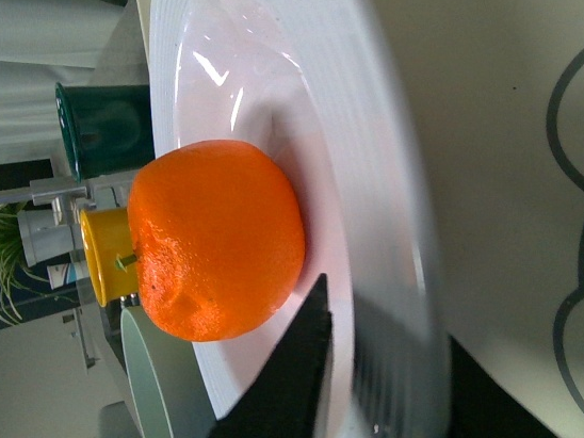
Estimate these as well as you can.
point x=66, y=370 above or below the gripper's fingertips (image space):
below
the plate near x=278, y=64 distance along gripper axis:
3 inches
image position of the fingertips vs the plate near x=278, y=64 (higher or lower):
lower
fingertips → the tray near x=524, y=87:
2 inches
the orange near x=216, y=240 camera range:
5 inches
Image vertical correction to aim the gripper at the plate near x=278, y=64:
up
